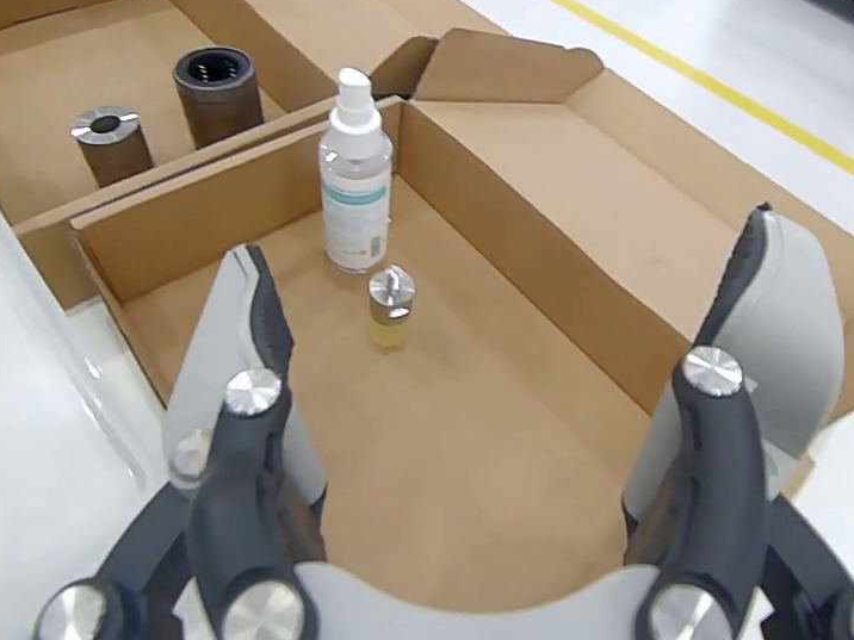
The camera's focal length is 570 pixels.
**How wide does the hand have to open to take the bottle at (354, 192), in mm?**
Approximately 39mm.

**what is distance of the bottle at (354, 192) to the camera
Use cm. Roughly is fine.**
Approximately 32cm.

